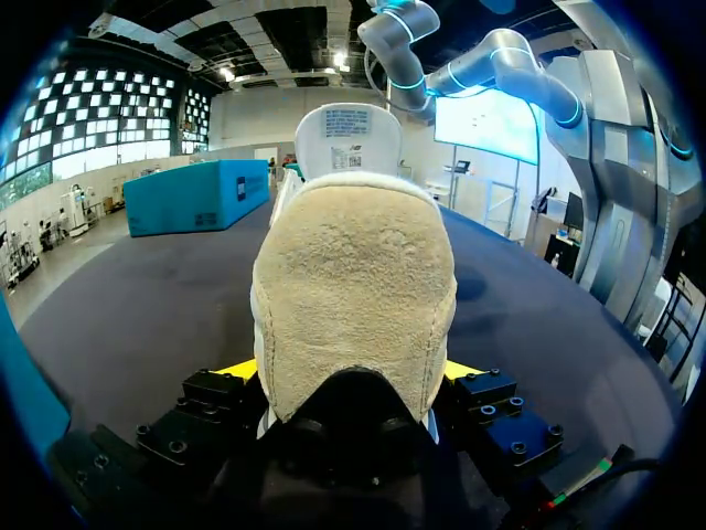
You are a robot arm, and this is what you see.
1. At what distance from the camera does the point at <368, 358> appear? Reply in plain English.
The point at <368, 358> sits 7.0 centimetres from the camera.
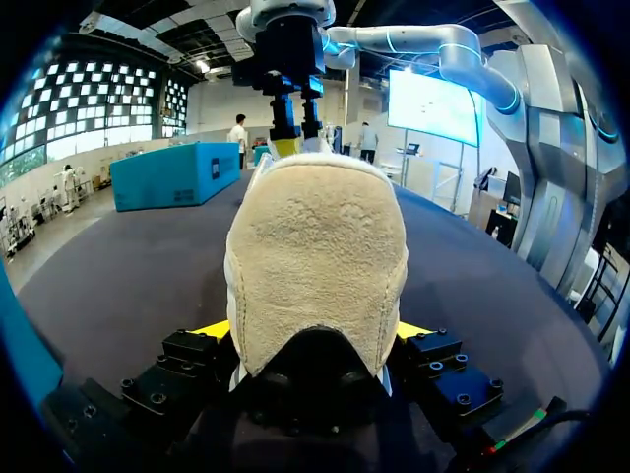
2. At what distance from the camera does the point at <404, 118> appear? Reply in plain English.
The point at <404, 118> sits 161.8 centimetres from the camera.
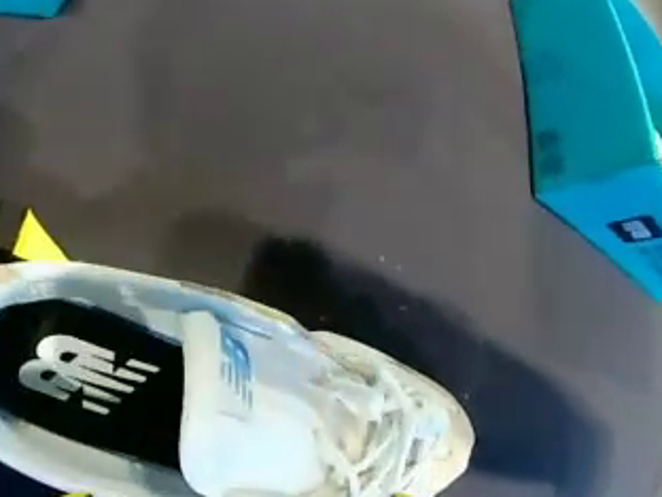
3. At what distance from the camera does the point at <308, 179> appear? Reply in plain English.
The point at <308, 179> sits 28.2 centimetres from the camera.
